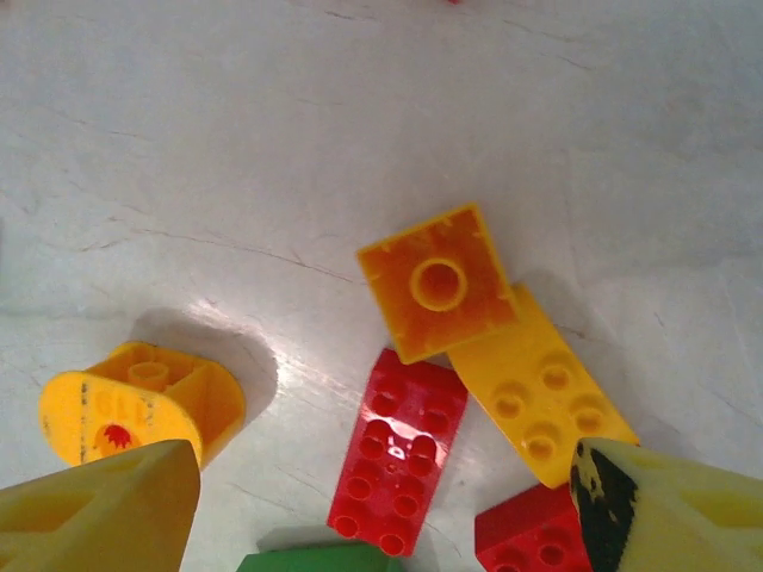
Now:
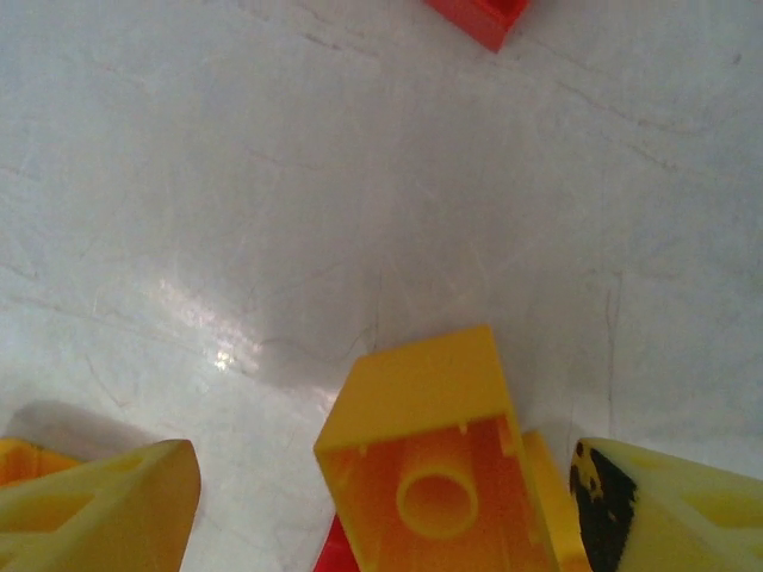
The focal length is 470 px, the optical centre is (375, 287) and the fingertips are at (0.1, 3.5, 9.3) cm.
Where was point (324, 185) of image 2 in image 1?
[350, 115]
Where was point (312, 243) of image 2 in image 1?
[345, 159]
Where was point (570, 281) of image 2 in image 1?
[531, 162]
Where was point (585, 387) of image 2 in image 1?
[553, 241]
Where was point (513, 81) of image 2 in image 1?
[473, 24]
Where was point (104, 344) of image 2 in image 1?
[199, 257]
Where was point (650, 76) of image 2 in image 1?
[567, 7]
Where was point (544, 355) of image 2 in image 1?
[519, 220]
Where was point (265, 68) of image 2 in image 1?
[303, 39]
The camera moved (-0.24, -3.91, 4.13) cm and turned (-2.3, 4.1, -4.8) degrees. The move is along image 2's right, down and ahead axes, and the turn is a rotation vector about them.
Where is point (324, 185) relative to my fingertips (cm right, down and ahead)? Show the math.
In image 1: (350, 115)
Lens distortion: small
With the camera's turn undone = (350, 115) rotated by (2.3, -4.1, 4.8) degrees = (331, 89)
Disparity in y = 89 − 185 = -96 px
Pixels from centre = 89 − 287 = -198 px
Depth = (focal length × move down − pixels from centre × move ahead) / disparity = (470 × (-3.91) − (-198) × 4.13) / (-96) = (-1837.7 − (-817.74)) / (-96) = -1019.96 / (-96) = 10.6 cm
Right of the camera = (x − centre x) × depth / focal length = (324 − 375) × 10.6 / 470 = -1.2 cm
Down from the camera = (y − centre y) × depth / focal length = (185 − 287) × 10.6 / 470 = -2.3 cm
Offset = (right, down, depth) − fingertips = (-1.2, -2.3, 10.6) − (0.1, 3.5, 9.3) = (-1.3, -5.8, 1.3) cm
Between the fingers? no
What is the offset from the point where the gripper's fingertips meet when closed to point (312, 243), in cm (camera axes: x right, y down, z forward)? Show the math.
In image 1: (345, 159)
Lens distortion: small
With the camera's turn undone = (345, 159) rotated by (2.3, -4.1, 4.8) degrees = (322, 134)
Disparity in y = 134 − 243 = -109 px
Pixels from centre = 134 − 287 = -153 px
Depth = (focal length × move down − pixels from centre × move ahead) / disparity = (470 × (-3.91) − (-153) × 4.13) / (-109) = (-1837.7 − (-631.89)) / (-109) = -1205.81 / (-109) = 11.1 cm
Right of the camera = (x − centre x) × depth / focal length = (312 − 375) × 11.1 / 470 = -1.5 cm
Down from the camera = (y − centre y) × depth / focal length = (243 − 287) × 11.1 / 470 = -1.0 cm
Offset = (right, down, depth) − fingertips = (-1.5, -1.0, 11.1) − (0.1, 3.5, 9.3) = (-1.6, -4.5, 1.8) cm
Between the fingers? no
